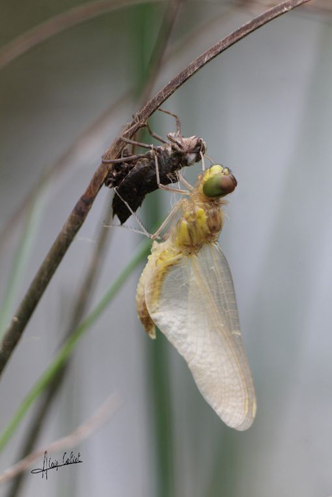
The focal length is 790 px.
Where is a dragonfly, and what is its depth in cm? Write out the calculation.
Pixel: (200, 298)
Edges: (183, 177), (228, 425)
Size in pixels = sqrt((228 - 183)^2 + (425 - 177)^2) = 252 px
Real size ≈ 3.6 cm
Depth = focal length * real size / size in pixels = 790 * 3.6 / 252 = 11.3 cm
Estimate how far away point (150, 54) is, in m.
0.109
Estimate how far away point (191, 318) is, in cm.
11.3
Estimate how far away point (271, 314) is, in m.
0.142
